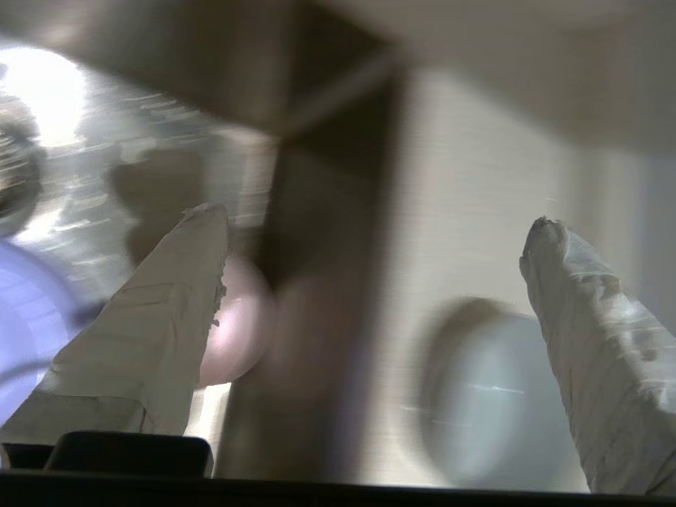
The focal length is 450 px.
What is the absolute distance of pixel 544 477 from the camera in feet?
0.986

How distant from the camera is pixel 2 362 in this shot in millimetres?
341

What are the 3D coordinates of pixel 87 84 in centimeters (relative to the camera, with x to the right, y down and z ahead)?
(-21.6, -14.6, 38.6)

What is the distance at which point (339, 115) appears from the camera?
1.208 ft

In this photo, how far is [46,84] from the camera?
372 millimetres

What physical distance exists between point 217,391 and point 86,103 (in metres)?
0.282

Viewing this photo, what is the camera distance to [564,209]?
13.61 inches

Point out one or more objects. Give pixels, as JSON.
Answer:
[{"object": "blue-grey bowl", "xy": [494, 393]}]

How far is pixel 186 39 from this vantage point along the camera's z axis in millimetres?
332

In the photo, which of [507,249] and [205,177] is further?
[205,177]

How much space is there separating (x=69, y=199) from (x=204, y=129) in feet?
0.446

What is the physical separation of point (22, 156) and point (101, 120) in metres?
0.069

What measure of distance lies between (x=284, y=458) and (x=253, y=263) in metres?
0.182

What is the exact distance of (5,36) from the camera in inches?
13.86

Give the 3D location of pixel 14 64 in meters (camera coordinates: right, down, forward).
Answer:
(-0.261, -0.153, 0.360)

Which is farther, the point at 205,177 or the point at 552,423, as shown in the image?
the point at 205,177

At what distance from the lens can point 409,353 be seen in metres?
0.282
